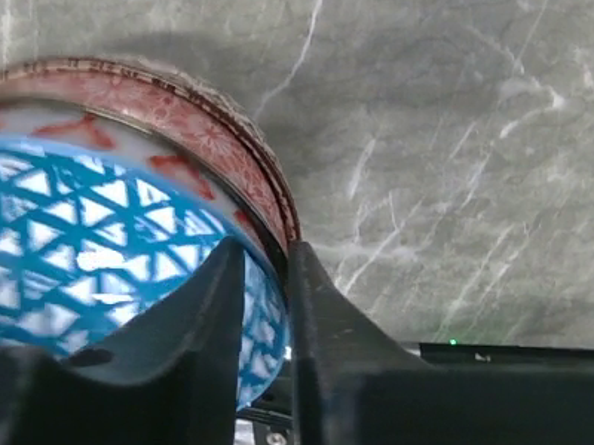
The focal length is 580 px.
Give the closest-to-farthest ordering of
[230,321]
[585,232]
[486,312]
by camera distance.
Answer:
[230,321], [585,232], [486,312]

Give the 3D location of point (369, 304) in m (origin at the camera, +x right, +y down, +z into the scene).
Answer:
(0.032, 0.036, 0.262)

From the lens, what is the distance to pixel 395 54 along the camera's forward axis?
7.77 inches

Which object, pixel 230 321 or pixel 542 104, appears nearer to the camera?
pixel 230 321

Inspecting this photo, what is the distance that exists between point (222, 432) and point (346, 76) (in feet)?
0.45

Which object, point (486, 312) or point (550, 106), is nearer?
point (550, 106)

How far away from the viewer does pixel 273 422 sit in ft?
0.99

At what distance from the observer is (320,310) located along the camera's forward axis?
97mm

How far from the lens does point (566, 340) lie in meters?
0.26

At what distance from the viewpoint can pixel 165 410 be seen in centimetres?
5.9

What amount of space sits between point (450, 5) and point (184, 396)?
0.532 ft

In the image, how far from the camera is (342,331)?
0.09 metres

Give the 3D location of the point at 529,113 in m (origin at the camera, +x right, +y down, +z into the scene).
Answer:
(0.082, -0.039, 0.204)

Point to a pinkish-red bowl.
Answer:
(192, 128)

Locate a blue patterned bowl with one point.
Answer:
(14, 254)

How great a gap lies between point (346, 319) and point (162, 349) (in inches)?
1.15

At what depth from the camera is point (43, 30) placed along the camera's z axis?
0.21 meters

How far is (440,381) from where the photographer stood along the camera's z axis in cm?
3.4
